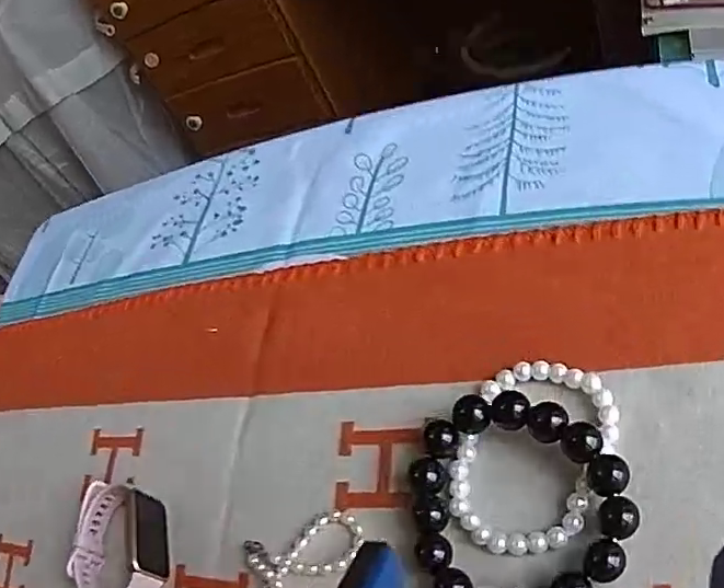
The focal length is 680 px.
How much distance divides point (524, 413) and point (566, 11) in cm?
109.7

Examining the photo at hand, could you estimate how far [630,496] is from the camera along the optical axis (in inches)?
8.52

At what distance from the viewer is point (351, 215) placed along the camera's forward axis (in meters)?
0.376

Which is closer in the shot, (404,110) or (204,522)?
(204,522)

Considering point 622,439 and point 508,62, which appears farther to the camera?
point 508,62

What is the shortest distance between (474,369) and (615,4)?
822mm

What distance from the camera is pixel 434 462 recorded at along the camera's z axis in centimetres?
25.0

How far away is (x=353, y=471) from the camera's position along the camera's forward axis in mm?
277

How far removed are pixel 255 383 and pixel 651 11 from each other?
55.7 cm

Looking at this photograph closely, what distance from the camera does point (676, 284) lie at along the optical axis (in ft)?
0.846

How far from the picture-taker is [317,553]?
0.859ft

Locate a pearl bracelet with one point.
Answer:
(543, 460)

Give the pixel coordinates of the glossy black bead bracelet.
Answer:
(527,515)

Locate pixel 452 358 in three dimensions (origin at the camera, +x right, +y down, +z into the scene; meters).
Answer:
(0.039, 0.028, 0.286)

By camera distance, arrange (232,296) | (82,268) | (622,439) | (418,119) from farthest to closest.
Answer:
(82,268), (418,119), (232,296), (622,439)

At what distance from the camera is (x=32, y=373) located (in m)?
0.443

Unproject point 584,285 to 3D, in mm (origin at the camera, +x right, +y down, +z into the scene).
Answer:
(95, -5, 278)

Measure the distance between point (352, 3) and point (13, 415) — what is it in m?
0.985

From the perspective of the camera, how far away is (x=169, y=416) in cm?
34.8
